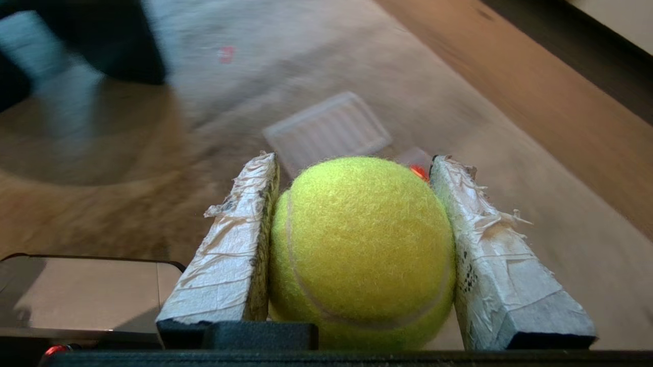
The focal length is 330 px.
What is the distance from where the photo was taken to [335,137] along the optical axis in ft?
2.749

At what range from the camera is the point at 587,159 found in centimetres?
82.9

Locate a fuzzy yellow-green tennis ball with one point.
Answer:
(359, 244)

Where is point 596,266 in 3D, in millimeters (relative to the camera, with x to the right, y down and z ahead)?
(590, 176, 712)

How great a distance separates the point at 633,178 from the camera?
80.8 centimetres

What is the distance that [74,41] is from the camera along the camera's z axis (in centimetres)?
81.9

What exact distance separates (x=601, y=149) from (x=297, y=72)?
2.749 feet

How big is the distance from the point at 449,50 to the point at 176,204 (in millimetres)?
882

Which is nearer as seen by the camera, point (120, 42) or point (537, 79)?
point (120, 42)

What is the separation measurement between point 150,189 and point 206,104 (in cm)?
27.1

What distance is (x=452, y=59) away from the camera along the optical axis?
0.970m

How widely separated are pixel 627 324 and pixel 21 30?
68.61 inches

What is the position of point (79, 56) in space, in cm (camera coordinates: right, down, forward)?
(-72.7, -38.0, 94.6)

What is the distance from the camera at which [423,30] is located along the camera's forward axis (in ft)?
3.356

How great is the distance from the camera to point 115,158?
0.806 meters

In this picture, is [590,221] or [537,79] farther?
[537,79]

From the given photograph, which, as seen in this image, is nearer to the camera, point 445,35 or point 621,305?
point 621,305

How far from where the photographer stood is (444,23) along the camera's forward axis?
3.411ft
